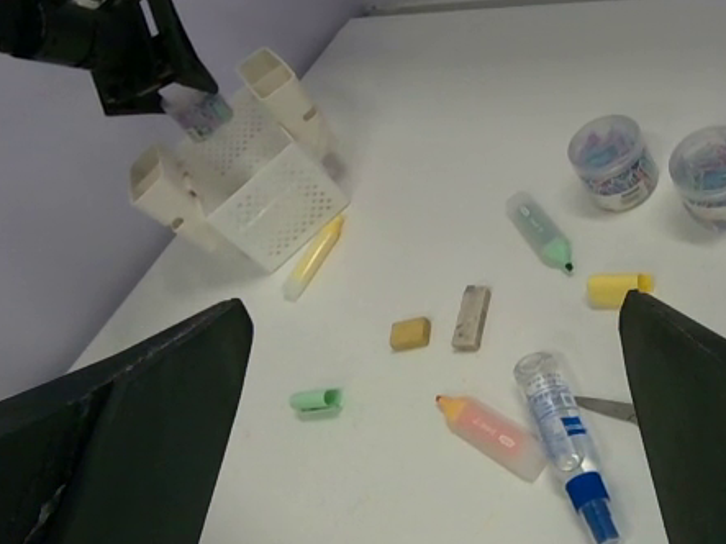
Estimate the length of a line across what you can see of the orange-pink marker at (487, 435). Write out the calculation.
Physical size ≈ 2.9 cm
Edges: (478, 449), (501, 415)
Apparent size = sqrt((501 - 478)^2 + (449 - 415)^2) = 41 px
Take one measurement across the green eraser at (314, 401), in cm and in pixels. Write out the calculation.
Physical size ≈ 4.4 cm
Edges: (291, 404), (341, 398)
Apparent size = sqrt((341 - 291)^2 + (404 - 398)^2) = 50 px
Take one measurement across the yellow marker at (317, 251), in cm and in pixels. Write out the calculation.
Physical size ≈ 10.4 cm
Edges: (286, 299), (341, 215)
Apparent size = sqrt((341 - 286)^2 + (299 - 215)^2) = 100 px
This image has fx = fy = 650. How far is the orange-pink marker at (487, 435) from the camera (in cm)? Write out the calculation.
Depth = focal length * physical size / apparent size = 650 * 2.9 / 41 = 46.0 cm
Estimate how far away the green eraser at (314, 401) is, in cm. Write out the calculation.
Depth = focal length * physical size / apparent size = 650 * 4.4 / 50 = 57.2 cm
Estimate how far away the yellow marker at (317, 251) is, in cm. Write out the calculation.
Depth = focal length * physical size / apparent size = 650 * 10.4 / 100 = 67.6 cm
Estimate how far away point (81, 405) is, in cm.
8.5
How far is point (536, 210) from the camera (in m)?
0.553
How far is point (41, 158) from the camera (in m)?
0.754
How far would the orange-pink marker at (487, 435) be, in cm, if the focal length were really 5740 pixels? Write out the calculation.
Depth = focal length * physical size / apparent size = 5740 * 2.9 / 41 = 406.0 cm
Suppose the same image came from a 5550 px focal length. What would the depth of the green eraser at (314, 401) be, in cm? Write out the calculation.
Depth = focal length * physical size / apparent size = 5550 * 4.4 / 50 = 488.4 cm
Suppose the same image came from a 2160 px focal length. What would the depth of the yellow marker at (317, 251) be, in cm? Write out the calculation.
Depth = focal length * physical size / apparent size = 2160 * 10.4 / 100 = 224.6 cm
